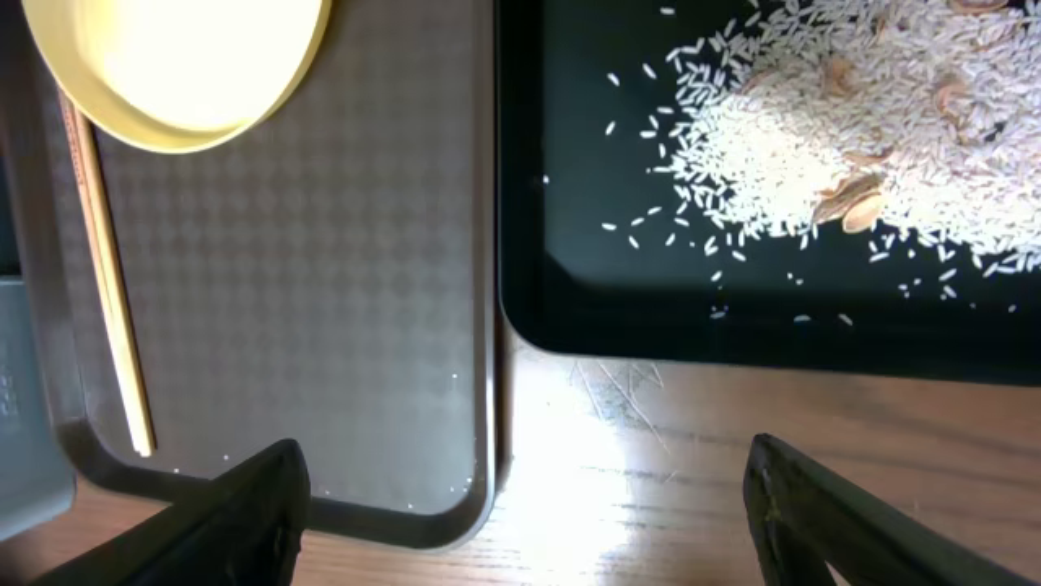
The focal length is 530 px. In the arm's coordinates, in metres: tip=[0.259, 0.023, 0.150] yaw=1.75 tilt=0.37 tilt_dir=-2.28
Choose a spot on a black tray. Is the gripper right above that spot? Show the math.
Black tray: pixel (602, 298)
Where the gripper would land: (598, 319)
Offset right in the picture ≈ 0.001 m
Offset up in the picture ≈ 0.009 m
Picture right, in the arm's axes = (cos(yaw), sin(yaw)) = (cos(1.75), sin(1.75)) = (-0.178, 0.984)
Picture up, in the arm's axes = (-sin(yaw), cos(yaw)) = (-0.984, -0.178)
Move = offset right × picture right + offset up × picture up = 0.001 × (-0.178, 0.984) + 0.009 × (-0.984, -0.178) = (-0.009, -0.001) m
Goal = tip + move = (0.259, 0.023) + (-0.009, -0.001) = (0.250, 0.022) m
Distance to move = √((-0.009)² + (-0.001)²) = 0.009 m
Lined up (within 0.02 m)? 0.009 < 0.02, so yes
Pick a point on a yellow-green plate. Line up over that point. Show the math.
Yellow-green plate: pixel (174, 70)
Where the gripper would land: (598, 319)
Offset right in the picture ≈ -0.230 m
Offset up in the picture ≈ 0.125 m
Picture right, in the arm's axes = (cos(yaw), sin(yaw)) = (cos(1.75), sin(1.75)) = (-0.178, 0.984)
Picture up, in the arm's axes = (-sin(yaw), cos(yaw)) = (-0.984, -0.178)
Move = offset right × picture right + offset up × picture up = -0.230 × (-0.178, 0.984) + 0.125 × (-0.984, -0.178) = (-0.082, -0.249) m
Goal = tip + move = (0.259, 0.023) + (-0.082, -0.249) = (0.177, -0.226) m
Distance to move = √((-0.082)² + (-0.249)²) = 0.262 m
Lined up before moving (within 0.02 m)? 0.262 ≥ 0.02, so no
